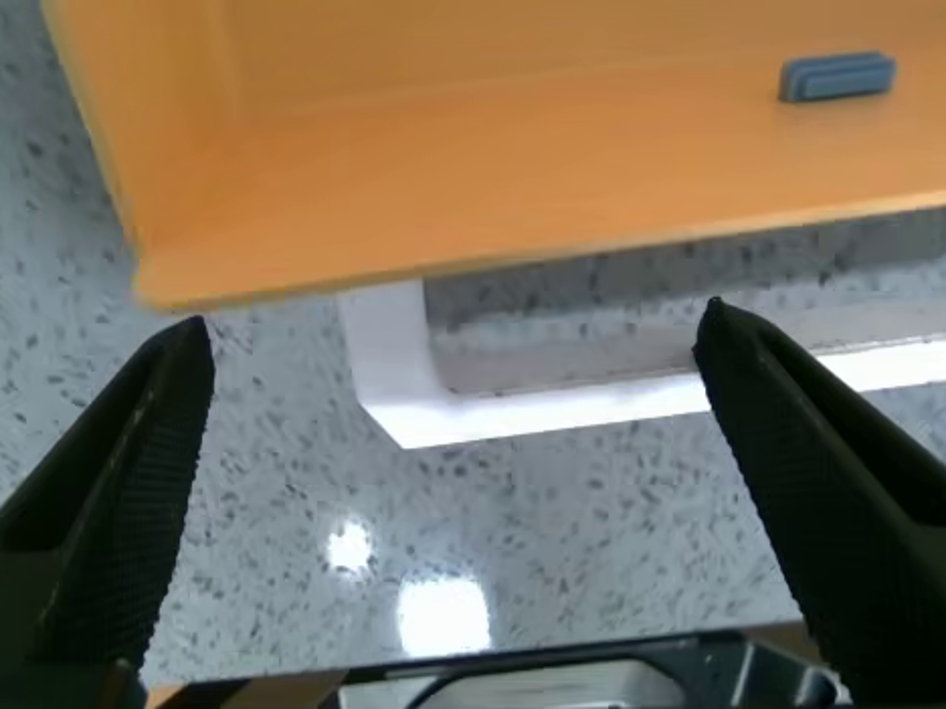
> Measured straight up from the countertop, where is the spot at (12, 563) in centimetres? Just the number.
8.1
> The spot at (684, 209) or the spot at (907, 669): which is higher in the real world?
spot at (907, 669)
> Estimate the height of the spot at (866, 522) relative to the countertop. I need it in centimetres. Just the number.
8.2
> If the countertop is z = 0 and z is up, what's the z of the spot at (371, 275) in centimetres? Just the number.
6.6
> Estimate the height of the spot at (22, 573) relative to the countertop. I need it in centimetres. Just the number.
8.3
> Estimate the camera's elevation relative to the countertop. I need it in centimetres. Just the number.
13.0
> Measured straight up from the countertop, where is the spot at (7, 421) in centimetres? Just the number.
0.0
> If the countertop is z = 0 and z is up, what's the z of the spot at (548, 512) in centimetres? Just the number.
0.0
